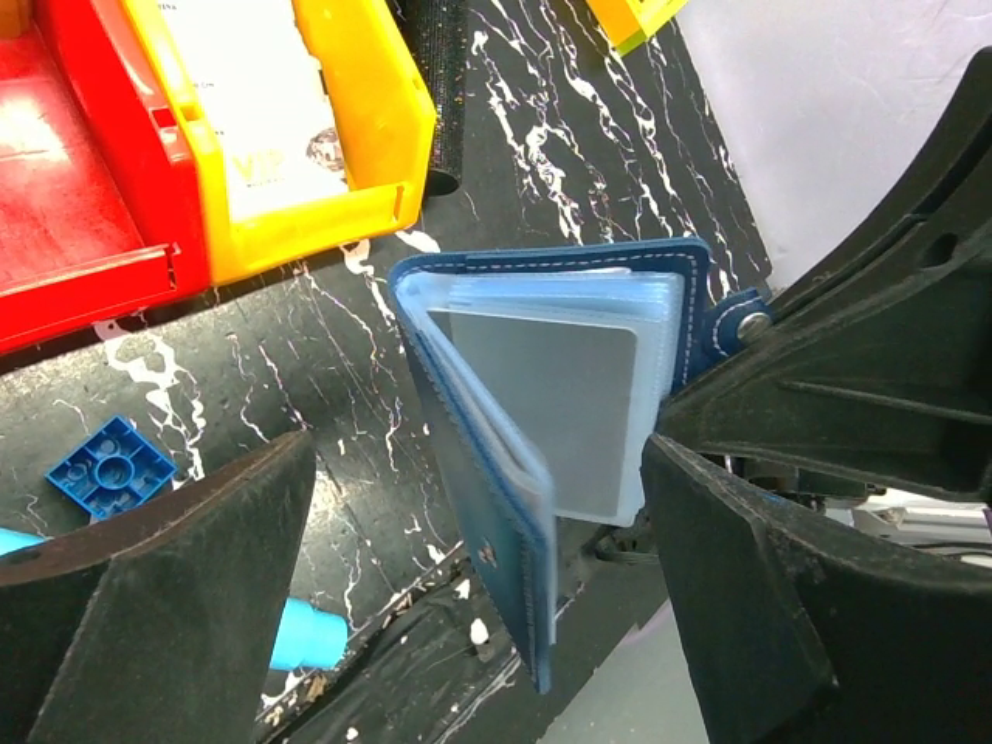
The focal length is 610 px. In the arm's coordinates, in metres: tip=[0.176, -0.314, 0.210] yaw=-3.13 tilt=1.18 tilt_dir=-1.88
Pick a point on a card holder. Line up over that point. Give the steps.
Card holder: at (546, 355)
Going straight down, the gripper lands at: (242, 474)
Offset right in the image: about 0.009 m
Offset up in the image: about 0.023 m
Image right, in the arm's axes = (cos(yaw), sin(yaw)) = (cos(-3.13), sin(-3.13)) = (-1.000, -0.012)
Image up, in the arm's axes = (-sin(yaw), cos(yaw)) = (0.012, -1.000)
Move = offset right * image right + offset up * image up = 0.009 * (-1.000, -0.012) + 0.023 * (0.012, -1.000) = (-0.009, -0.023) m
Target = tip + move = (0.176, -0.314) + (-0.009, -0.023) = (0.167, -0.337) m
Distance to move = sqrt((-0.009)^2 + (-0.023)^2) = 0.025 m
Already lined up (within 0.02 m)? 0.025 >= 0.02, so no
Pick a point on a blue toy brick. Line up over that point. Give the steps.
Blue toy brick: at (115, 471)
Going straight down, the gripper lands at: (242, 474)
Offset right in the image: about -0.059 m
Offset up in the image: about -0.001 m
Image right, in the arm's axes = (cos(yaw), sin(yaw)) = (cos(-3.13), sin(-3.13)) = (-1.000, -0.012)
Image up, in the arm's axes = (-sin(yaw), cos(yaw)) = (0.012, -1.000)
Move = offset right * image right + offset up * image up = -0.059 * (-1.000, -0.012) + (-0.001) * (0.012, -1.000) = (0.059, 0.002) m
Target = tip + move = (0.176, -0.314) + (0.059, 0.002) = (0.235, -0.312) m
Distance to move = sqrt(0.059^2 + 0.002^2) = 0.059 m
Already lined up (within 0.02 m)? 0.059 >= 0.02, so no
